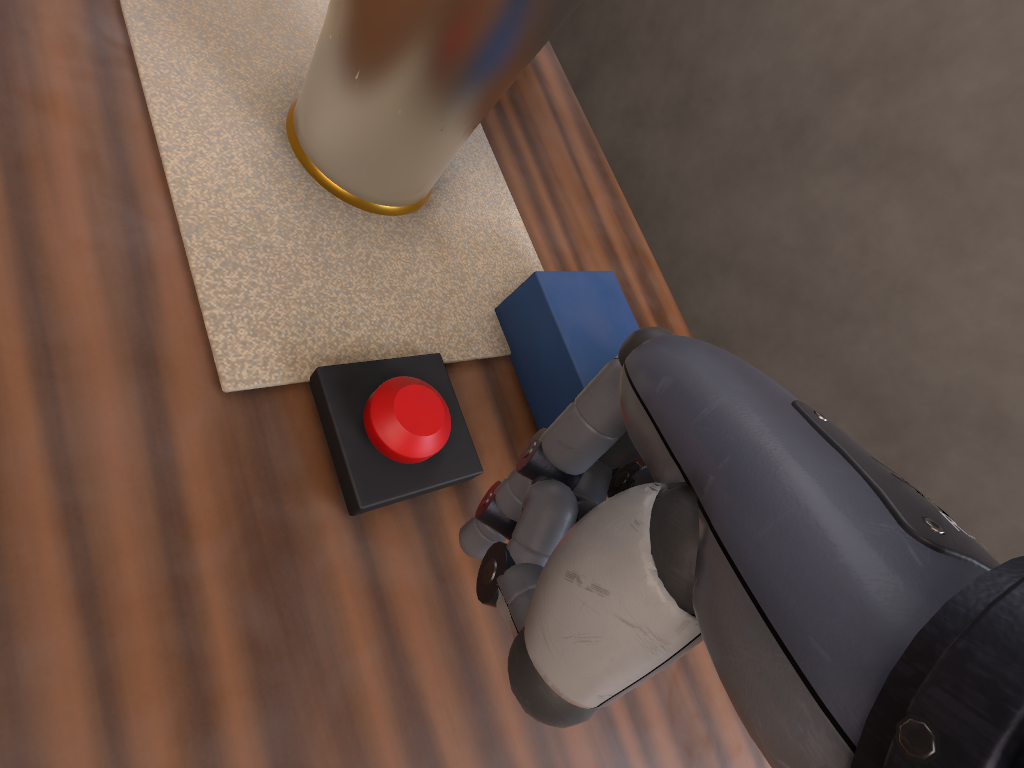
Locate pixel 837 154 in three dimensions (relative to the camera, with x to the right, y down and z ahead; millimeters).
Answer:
(869, -612, 1485)

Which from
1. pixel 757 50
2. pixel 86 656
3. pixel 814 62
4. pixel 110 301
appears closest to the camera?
pixel 86 656

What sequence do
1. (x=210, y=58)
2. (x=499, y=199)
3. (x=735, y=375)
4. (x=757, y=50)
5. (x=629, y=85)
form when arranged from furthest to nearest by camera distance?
(x=629, y=85) > (x=757, y=50) > (x=499, y=199) > (x=210, y=58) > (x=735, y=375)

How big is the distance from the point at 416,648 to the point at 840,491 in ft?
0.904

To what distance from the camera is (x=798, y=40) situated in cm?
151.9

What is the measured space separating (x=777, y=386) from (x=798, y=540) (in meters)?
0.049

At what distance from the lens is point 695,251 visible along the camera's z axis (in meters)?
1.826

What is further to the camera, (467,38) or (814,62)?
(814,62)

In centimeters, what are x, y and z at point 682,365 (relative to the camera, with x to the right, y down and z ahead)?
(3.6, -0.4, 11.8)

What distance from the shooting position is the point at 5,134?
0.953 feet

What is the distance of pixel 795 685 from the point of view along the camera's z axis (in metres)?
0.068

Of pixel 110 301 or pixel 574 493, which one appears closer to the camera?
pixel 574 493

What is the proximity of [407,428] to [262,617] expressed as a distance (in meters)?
0.116

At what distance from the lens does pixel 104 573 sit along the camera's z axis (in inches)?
9.50

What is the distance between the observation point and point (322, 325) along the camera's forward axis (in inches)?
13.60

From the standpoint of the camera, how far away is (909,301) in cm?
140.9

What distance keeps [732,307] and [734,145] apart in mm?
487

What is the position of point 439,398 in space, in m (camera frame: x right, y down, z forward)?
(-0.043, 0.009, 0.333)

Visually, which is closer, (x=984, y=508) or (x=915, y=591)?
(x=915, y=591)

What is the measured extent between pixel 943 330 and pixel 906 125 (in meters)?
0.511

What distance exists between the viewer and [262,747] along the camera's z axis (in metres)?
0.248

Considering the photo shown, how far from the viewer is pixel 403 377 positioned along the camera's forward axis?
33.4 cm

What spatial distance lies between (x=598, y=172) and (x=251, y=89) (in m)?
0.373
